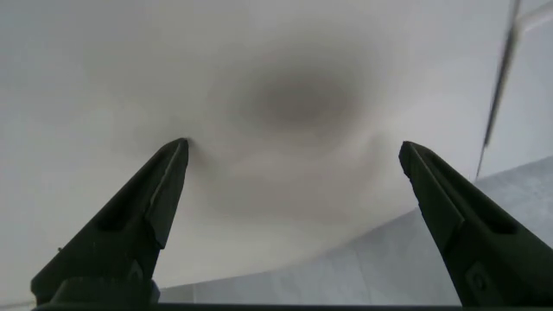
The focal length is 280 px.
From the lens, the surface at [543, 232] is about 48 cm away.
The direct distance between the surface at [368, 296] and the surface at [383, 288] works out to 4 cm.
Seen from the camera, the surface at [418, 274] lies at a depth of 58 cm.
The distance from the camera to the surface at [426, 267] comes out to 57 cm.
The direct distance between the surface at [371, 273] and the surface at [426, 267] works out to 11 cm.
